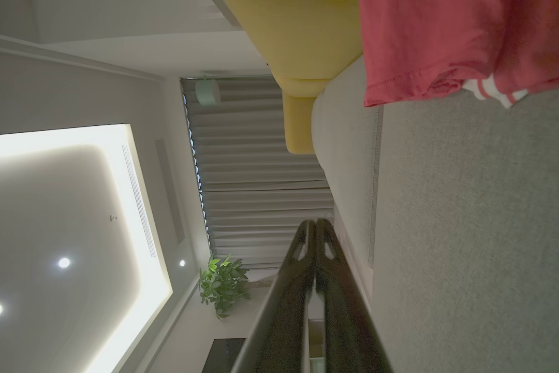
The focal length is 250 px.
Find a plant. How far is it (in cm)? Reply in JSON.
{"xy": [223, 278], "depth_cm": 339.4}
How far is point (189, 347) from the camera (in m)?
2.965
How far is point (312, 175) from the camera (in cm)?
387.9
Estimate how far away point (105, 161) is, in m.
2.455
